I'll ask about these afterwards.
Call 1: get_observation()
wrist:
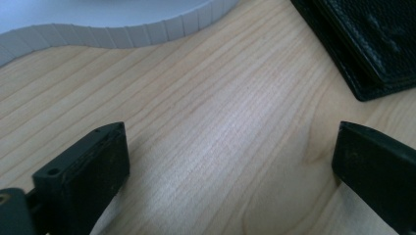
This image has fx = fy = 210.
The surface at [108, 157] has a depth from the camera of 7.0 centimeters.
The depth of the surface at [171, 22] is 11.9 centimeters.
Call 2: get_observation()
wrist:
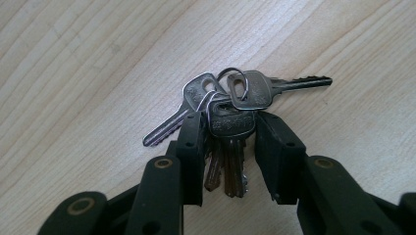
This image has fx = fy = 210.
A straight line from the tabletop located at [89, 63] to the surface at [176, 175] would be 9.4 centimeters long.
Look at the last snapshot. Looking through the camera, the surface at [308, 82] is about 10.5 centimeters away.
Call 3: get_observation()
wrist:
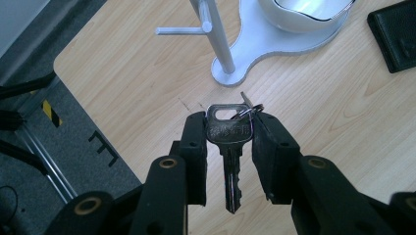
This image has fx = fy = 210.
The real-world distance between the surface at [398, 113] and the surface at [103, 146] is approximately 113.8 centimeters.
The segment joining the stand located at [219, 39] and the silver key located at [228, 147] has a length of 16.7 centimeters.
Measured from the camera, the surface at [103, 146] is 108.8 centimeters away.
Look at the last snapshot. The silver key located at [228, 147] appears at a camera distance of 10.5 centimeters.
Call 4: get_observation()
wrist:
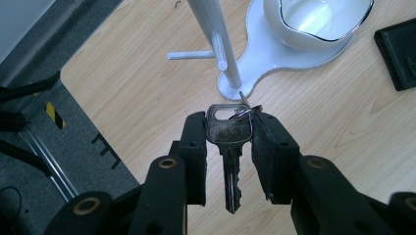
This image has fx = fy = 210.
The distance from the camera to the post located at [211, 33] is 17.3 centimeters.
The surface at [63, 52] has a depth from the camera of 122.9 centimeters.
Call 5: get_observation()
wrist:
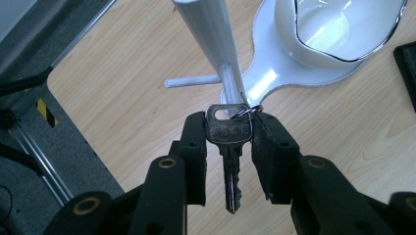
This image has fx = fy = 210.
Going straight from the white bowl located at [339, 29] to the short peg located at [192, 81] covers 24.0 centimeters.
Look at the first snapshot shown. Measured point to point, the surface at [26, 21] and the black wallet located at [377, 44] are 18.5 centimeters apart.
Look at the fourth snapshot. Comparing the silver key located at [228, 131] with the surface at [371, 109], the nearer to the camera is the silver key located at [228, 131].
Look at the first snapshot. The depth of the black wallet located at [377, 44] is 10.6 centimeters.
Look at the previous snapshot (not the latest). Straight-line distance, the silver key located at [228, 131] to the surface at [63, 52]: 146.2 centimeters.
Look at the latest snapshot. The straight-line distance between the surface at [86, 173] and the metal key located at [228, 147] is 118.1 centimeters.
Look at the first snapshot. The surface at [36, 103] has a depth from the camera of 10.9 centimeters.
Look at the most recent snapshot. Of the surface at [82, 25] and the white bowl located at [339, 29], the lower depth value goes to the white bowl located at [339, 29].
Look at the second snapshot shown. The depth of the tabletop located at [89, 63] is 12.1 centimeters.
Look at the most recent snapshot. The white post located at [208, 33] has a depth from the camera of 10.2 centimeters.
